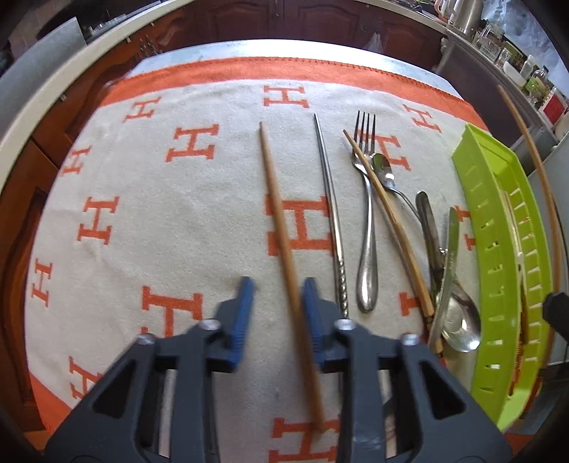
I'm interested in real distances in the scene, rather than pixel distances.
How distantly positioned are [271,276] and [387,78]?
0.322 metres

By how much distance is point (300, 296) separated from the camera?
0.127 meters

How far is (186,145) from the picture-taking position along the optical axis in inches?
6.87

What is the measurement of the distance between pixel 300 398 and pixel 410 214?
153 mm

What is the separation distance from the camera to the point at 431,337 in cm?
10.4

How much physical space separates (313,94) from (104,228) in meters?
0.245

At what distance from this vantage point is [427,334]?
0.374 ft

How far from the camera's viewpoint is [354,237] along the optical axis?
0.143 meters

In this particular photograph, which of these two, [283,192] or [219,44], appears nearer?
[283,192]

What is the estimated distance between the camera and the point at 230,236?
0.465ft

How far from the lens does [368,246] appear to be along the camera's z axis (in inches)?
5.49

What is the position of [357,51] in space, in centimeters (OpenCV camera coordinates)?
(14.8, -32.2, 29.5)

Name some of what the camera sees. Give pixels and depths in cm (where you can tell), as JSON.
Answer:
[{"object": "metal chopstick", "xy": [331, 203], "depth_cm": 15.2}, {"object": "green tray", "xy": [477, 171]}, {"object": "thin wooden chopstick", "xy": [394, 219], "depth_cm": 14.1}, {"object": "fork", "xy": [368, 232], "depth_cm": 14.3}]

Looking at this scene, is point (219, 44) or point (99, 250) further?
point (219, 44)

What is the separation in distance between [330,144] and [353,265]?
10.5 centimetres

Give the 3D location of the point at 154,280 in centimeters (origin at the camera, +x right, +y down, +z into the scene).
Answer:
(-8.4, 3.8, 12.7)

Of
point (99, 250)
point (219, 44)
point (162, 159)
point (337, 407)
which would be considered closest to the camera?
point (337, 407)

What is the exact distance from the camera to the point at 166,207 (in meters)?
0.149
